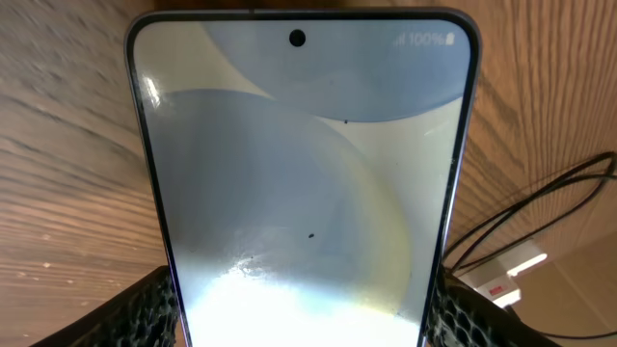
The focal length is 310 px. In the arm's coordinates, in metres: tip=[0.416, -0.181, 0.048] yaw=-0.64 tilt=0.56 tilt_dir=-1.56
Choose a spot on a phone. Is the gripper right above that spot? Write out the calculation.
Phone: pixel (303, 105)
Going straight down, the gripper lands at: (306, 284)
Error right in the image ≈ 0.006 m
Error up in the image ≈ 0.051 m
Image right, in the arm's axes = (cos(yaw), sin(yaw)) = (cos(-0.64), sin(-0.64)) = (0.802, -0.597)
Image up, in the arm's axes = (-sin(yaw), cos(yaw)) = (0.597, 0.802)
Move = error right × image right + error up × image up = 0.006 × (0.802, -0.597) + 0.051 × (0.597, 0.802) = (0.035, 0.037) m
Target = tip + move = (0.416, -0.181) + (0.035, 0.037) = (0.451, -0.144) m
Length of the move = √(0.035² + 0.037²) = 0.051 m
Lined up (within 0.02 m)? 0.051 ≥ 0.02, so no
